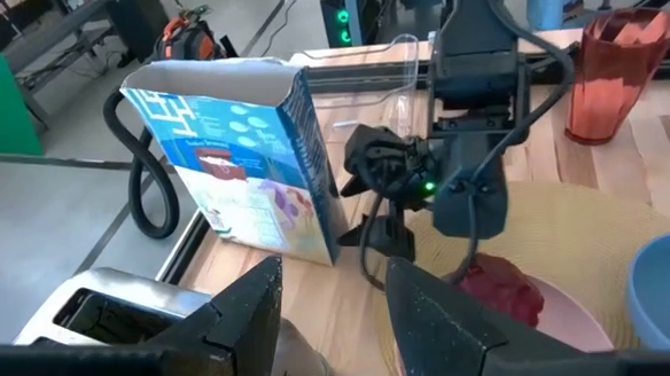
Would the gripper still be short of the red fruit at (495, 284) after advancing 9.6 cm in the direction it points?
Yes
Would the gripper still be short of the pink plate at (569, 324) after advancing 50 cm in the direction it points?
No
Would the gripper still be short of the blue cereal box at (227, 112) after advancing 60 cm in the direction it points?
No
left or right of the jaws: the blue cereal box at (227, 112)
Left
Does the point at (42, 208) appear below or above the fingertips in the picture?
Above
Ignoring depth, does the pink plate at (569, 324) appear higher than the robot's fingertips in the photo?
No
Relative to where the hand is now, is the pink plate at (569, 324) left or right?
Right
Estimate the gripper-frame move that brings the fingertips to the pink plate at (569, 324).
25.4 cm to the right, 18.0 cm down and 21.2 cm forward
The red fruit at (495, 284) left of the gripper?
No
